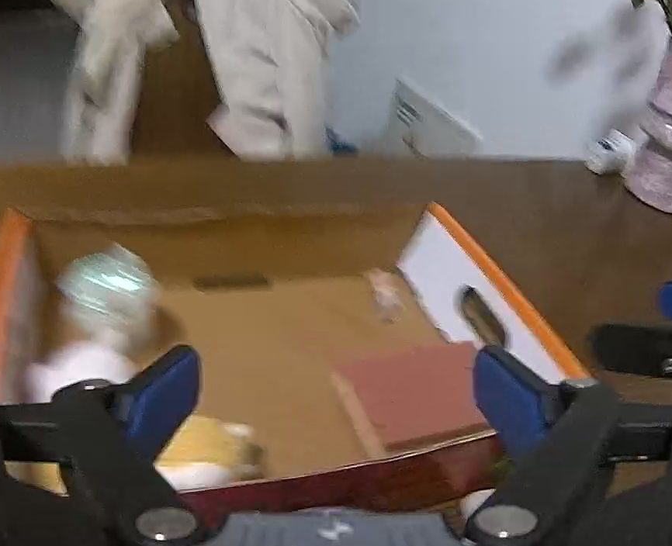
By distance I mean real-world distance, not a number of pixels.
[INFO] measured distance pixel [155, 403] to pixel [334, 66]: 2097 mm.
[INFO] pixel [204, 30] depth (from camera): 1024 mm.
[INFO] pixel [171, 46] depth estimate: 1028 mm.
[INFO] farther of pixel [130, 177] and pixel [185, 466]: Pixel [130, 177].
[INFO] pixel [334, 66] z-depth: 2054 mm.
